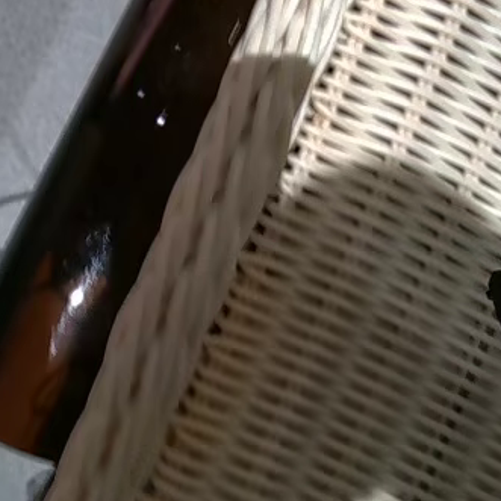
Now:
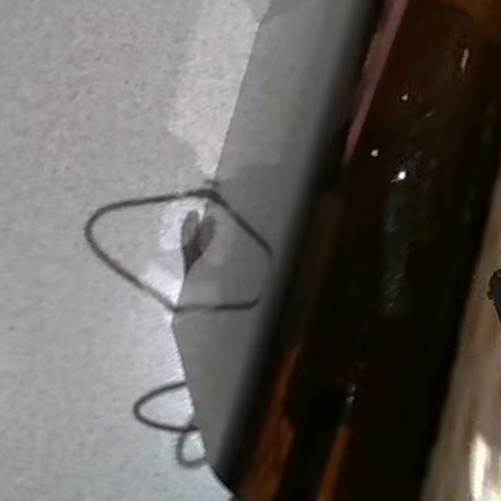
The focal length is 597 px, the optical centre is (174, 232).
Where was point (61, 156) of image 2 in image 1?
out of view
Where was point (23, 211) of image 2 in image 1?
out of view
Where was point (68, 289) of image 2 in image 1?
out of view
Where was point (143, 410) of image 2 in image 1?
out of view
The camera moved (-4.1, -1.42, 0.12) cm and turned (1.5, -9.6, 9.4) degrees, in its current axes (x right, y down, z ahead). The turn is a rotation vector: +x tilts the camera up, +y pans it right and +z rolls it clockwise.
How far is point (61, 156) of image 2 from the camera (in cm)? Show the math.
Same point in image 1: out of view, so can't triangulate
Depth by eye ≈ 49.7 cm
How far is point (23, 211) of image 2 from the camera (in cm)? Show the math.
Same point in image 1: out of view, so can't triangulate
Depth by eye ≈ 50.1 cm
